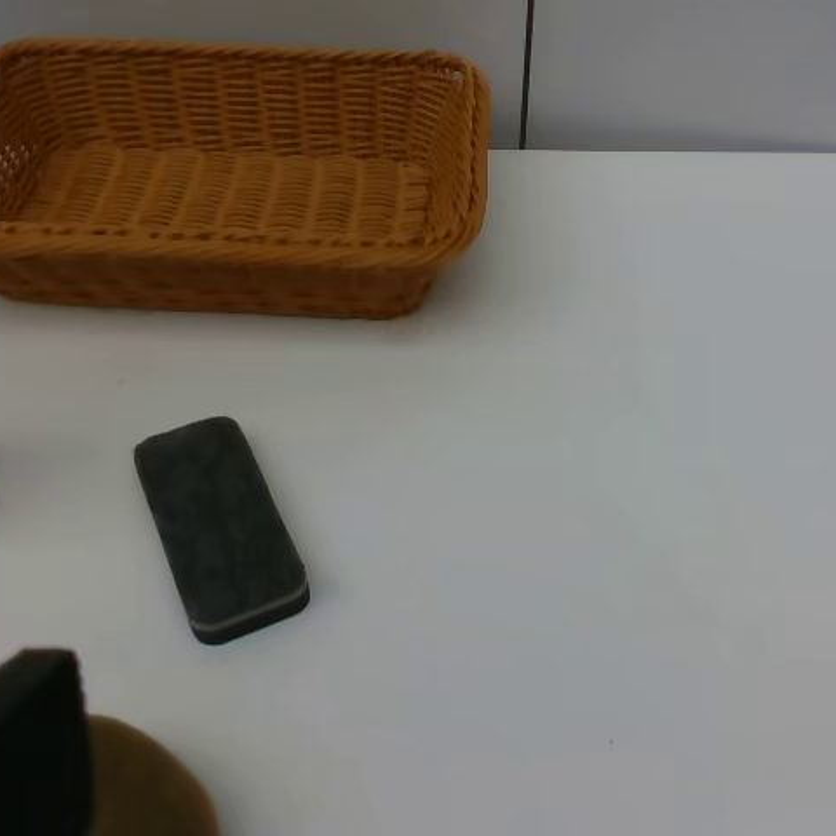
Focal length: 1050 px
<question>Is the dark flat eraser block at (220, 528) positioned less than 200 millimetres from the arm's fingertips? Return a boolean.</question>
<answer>false</answer>
